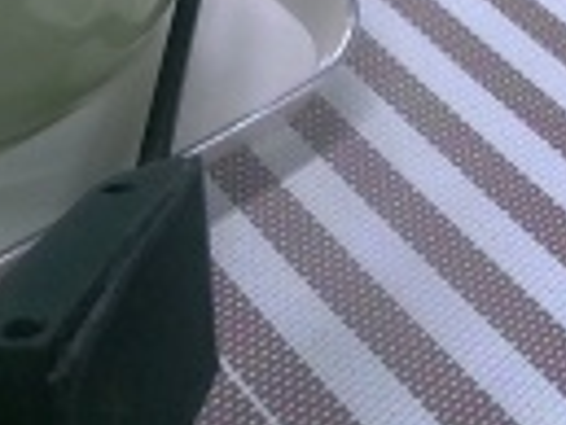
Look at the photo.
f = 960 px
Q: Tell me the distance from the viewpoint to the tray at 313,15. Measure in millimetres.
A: Approx. 229 millimetres.
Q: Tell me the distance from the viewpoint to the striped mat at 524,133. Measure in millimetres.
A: Approx. 220 millimetres.
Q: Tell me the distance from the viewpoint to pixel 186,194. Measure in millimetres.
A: Approx. 94 millimetres.
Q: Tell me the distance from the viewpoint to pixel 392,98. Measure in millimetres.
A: Approx. 224 millimetres.
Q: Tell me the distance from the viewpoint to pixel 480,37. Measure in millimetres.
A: Approx. 237 millimetres.
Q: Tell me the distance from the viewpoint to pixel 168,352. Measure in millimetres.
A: Approx. 90 millimetres.
